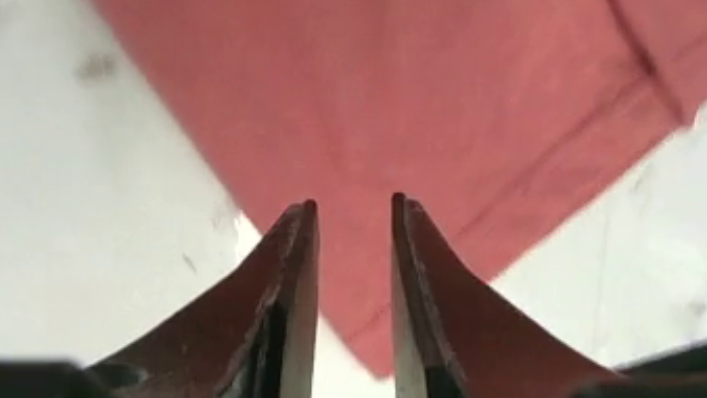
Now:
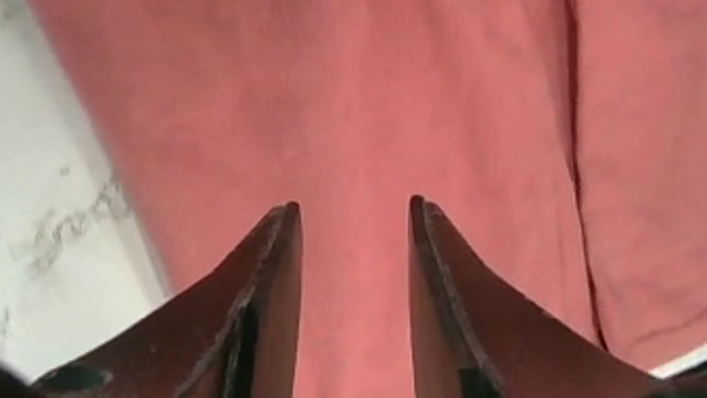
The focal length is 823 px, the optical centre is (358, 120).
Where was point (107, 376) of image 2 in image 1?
on the gripper
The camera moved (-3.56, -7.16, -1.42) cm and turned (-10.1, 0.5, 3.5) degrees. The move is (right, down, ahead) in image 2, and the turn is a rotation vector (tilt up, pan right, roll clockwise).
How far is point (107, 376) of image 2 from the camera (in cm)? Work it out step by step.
Same point in image 1: it moves with the camera, so can't triangulate
Depth ≈ 7.4 cm
